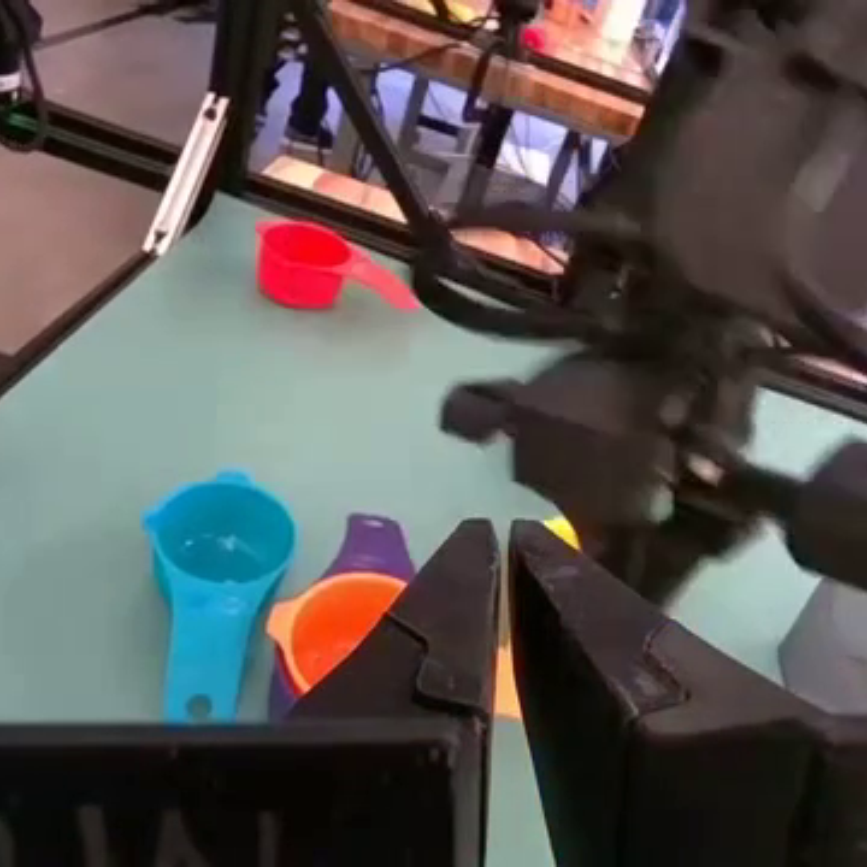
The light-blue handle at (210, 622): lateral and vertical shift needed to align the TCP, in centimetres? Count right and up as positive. -11.6, -15.2
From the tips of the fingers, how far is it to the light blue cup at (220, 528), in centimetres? 34.3
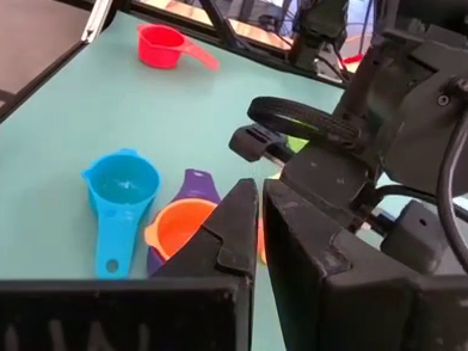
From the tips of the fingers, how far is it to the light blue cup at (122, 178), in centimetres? 33.9
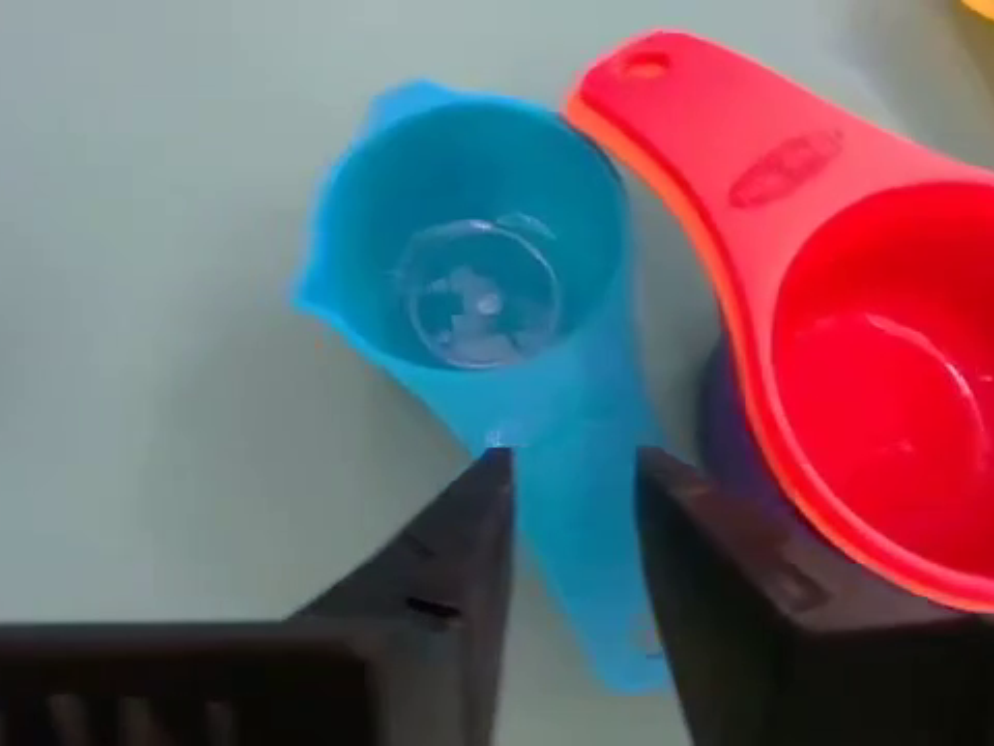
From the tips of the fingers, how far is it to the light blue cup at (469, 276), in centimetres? 8.7
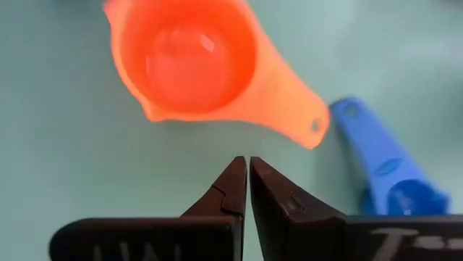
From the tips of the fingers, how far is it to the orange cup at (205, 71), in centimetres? 8.5
